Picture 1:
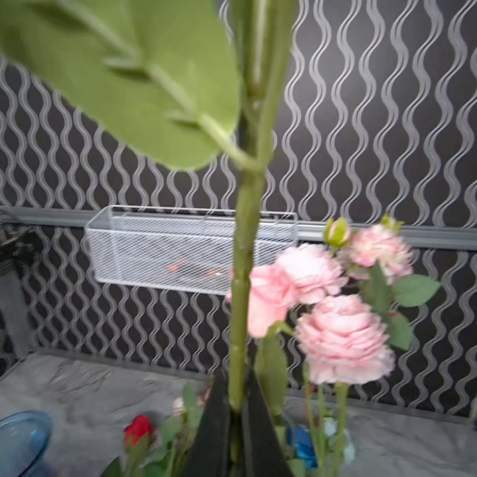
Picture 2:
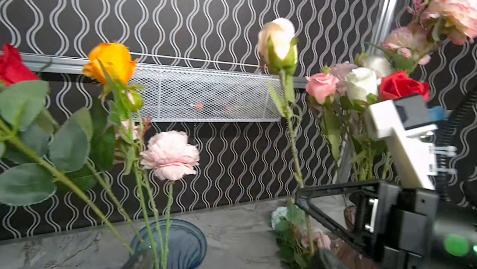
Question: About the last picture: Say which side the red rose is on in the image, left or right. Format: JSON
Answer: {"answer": "right"}

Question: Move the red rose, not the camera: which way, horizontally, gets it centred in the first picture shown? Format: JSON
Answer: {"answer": "right"}

